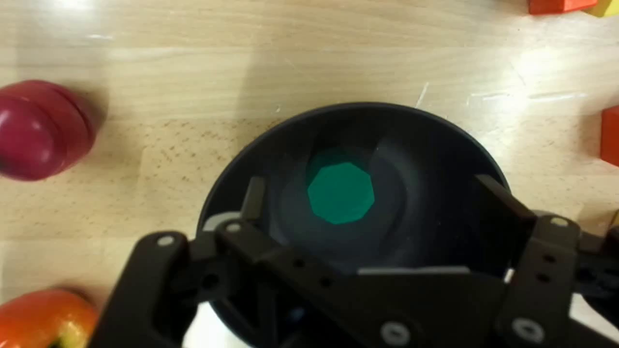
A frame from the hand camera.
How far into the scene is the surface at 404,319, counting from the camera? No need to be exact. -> about 0.07 m
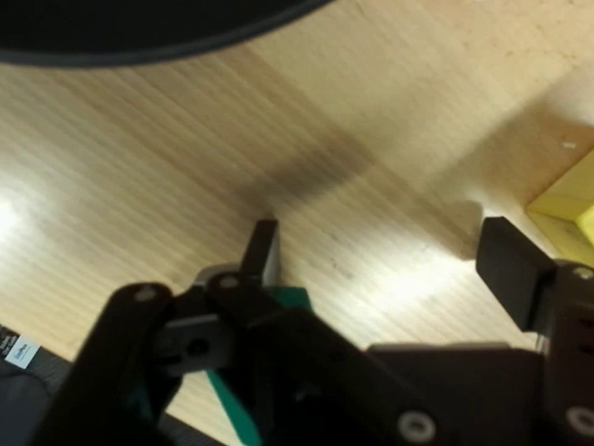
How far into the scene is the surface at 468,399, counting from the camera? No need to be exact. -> about 0.08 m
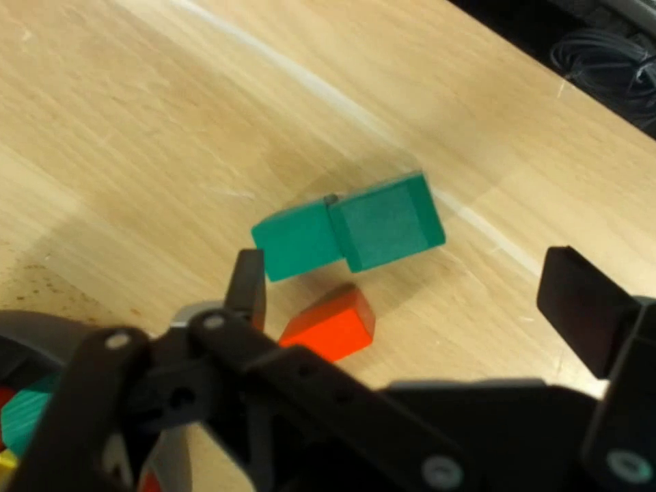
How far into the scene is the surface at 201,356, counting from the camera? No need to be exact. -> about 0.11 m
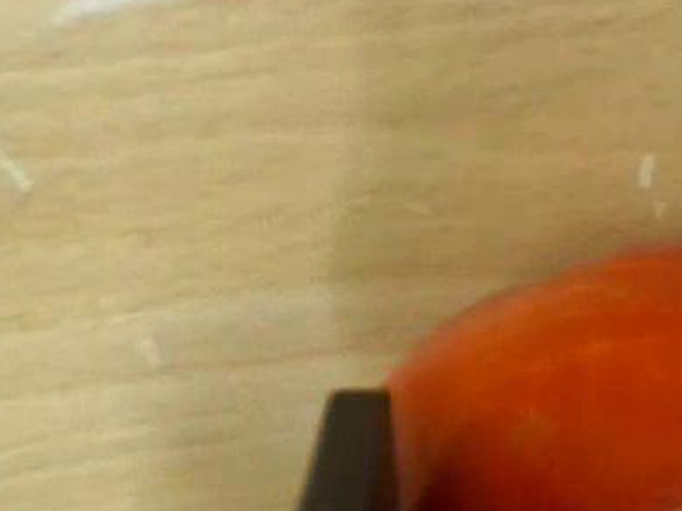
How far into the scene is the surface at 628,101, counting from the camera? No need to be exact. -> about 0.18 m
